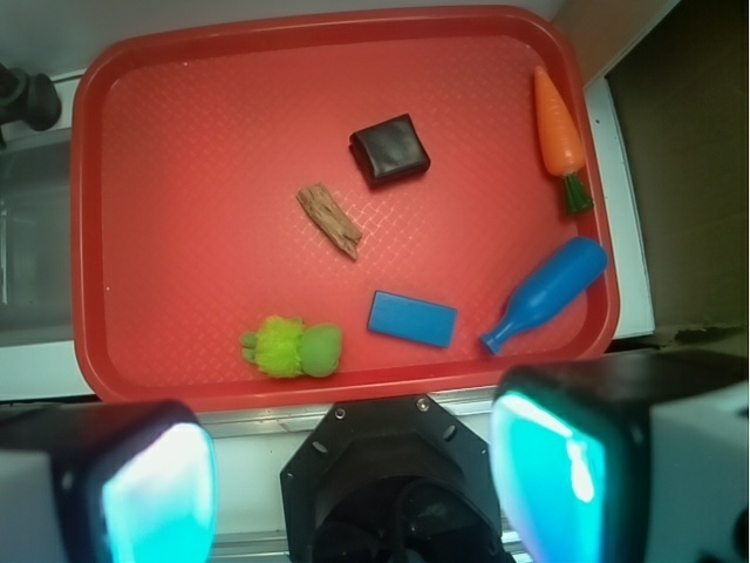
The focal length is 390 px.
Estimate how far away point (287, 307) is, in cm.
30.6
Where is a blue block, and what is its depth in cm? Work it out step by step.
Pixel: (410, 320)
Opposite edges: (370, 309), (454, 329)
Size in the image = sqrt((454 - 370)^2 + (329 - 309)^2) = 86 px
Actual size: about 6.5 cm
Depth = focal length * actual size / size in the image = 390 * 6.5 / 86 = 29.5 cm
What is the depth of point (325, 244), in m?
0.311
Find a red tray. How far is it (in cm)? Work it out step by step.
Pixel: (130, 353)
Opposite edges: (71, 233), (599, 181)
Size in the image = sqrt((599 - 71)^2 + (233 - 181)^2) = 531 px
Actual size: about 42.2 cm
Depth = focal length * actual size / size in the image = 390 * 42.2 / 531 = 31.0 cm
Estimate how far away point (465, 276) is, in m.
0.311
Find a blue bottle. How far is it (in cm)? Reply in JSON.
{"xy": [547, 294], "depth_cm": 28.9}
